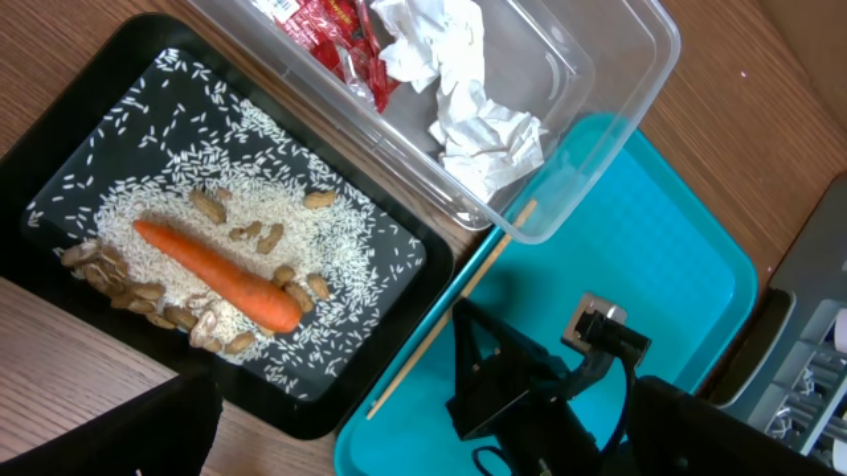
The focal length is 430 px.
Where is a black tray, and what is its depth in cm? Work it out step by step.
Position in the image: (151, 33)
Edge pixels: (47, 111), (373, 382)
Span in pixels = √((373 - 47)² + (382 - 111)²) = 424 px
True span ≈ 28.9 cm
Distance = focal length · true span / span in pixels = 430 · 28.9 / 424 = 29.3 cm
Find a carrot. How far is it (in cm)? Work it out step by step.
Position in the image: (260, 299)
Edge pixels: (139, 220), (296, 325)
Span in pixels = √((296 - 139)² + (325 - 220)²) = 189 px
True span ≈ 12.9 cm
Distance = focal length · true span / span in pixels = 430 · 12.9 / 189 = 29.3 cm
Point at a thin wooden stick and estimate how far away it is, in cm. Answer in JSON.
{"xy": [495, 253], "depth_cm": 38.1}
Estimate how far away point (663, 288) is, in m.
0.45
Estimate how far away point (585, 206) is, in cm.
40.6
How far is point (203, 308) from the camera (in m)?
0.32
